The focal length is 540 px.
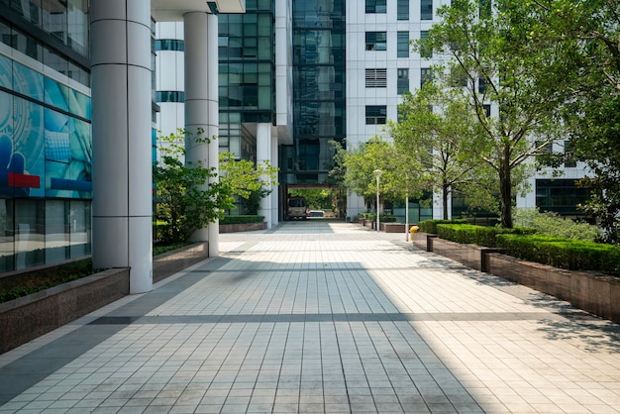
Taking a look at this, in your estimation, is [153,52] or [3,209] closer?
[3,209]

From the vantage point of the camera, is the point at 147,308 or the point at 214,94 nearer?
the point at 147,308

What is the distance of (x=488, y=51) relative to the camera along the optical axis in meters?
15.7

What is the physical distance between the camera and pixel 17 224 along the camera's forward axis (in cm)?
1402

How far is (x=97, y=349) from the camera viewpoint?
748 cm

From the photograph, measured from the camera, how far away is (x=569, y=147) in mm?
11641

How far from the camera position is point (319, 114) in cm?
5675

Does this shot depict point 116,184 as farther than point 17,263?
No

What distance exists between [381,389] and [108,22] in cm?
992

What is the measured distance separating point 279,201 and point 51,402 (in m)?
54.8

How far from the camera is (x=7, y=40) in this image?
13.8m

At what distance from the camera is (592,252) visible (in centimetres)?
1059

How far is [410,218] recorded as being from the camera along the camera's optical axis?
51.9 m

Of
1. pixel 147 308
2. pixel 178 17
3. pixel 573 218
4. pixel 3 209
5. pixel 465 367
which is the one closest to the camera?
pixel 465 367

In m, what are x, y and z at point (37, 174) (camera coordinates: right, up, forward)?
(-7.71, 0.91, 15.19)

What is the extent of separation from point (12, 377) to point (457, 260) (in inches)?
593

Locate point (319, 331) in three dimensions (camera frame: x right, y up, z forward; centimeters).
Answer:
(15, -196, 847)

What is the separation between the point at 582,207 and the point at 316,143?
45063mm

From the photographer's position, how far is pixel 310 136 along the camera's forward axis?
57.2 m

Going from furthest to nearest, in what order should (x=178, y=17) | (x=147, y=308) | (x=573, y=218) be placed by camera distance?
(x=573, y=218)
(x=178, y=17)
(x=147, y=308)

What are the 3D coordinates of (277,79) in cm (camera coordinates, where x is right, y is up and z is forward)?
(-265, 1049, 4434)

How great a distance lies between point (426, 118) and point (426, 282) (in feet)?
25.5

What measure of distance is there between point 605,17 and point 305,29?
49.3 m
